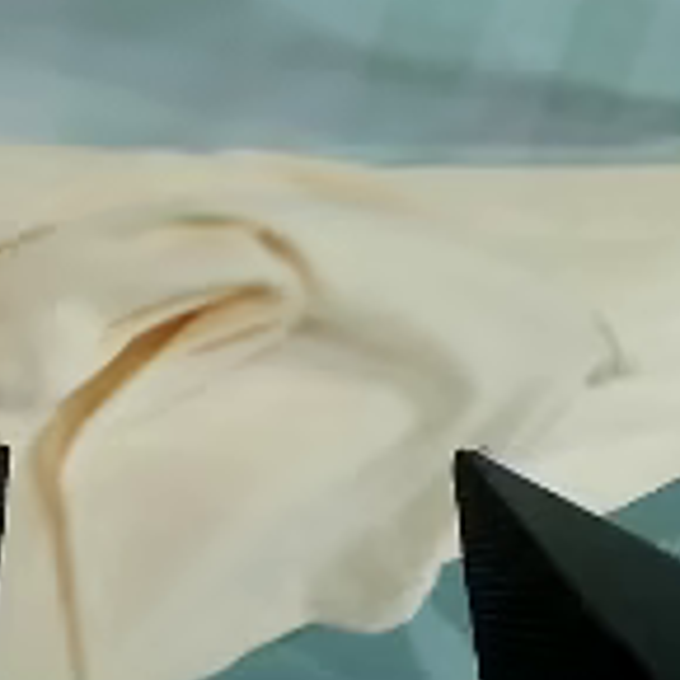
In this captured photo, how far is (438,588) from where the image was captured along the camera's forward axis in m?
0.405

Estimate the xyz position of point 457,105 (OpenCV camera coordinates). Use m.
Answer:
(0.030, -0.059, 0.287)

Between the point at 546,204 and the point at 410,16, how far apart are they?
0.328 ft

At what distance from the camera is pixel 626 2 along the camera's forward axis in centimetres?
31.9

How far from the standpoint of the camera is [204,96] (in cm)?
22.8

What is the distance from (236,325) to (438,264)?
74 mm

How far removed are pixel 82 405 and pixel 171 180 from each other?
2.13 inches

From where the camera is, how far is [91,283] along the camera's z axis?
22.7 centimetres

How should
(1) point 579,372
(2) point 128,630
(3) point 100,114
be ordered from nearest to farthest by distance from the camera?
(3) point 100,114 < (2) point 128,630 < (1) point 579,372

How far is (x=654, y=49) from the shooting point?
1.119 ft

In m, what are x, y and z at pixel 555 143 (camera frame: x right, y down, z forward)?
(0.062, -0.057, 0.328)

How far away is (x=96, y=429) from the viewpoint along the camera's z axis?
9.92 inches

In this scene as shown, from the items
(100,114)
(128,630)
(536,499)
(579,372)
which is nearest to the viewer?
(536,499)

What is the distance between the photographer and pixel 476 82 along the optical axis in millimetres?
288

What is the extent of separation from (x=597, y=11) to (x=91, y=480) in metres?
0.184

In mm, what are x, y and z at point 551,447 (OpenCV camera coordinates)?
(77, 39, 421)

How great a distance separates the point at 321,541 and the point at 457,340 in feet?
0.239

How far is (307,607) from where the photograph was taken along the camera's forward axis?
352mm

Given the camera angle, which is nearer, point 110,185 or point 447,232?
point 110,185

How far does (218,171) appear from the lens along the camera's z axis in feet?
0.790

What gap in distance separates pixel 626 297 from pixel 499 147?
0.120 m

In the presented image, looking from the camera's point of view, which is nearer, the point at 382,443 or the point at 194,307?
the point at 194,307
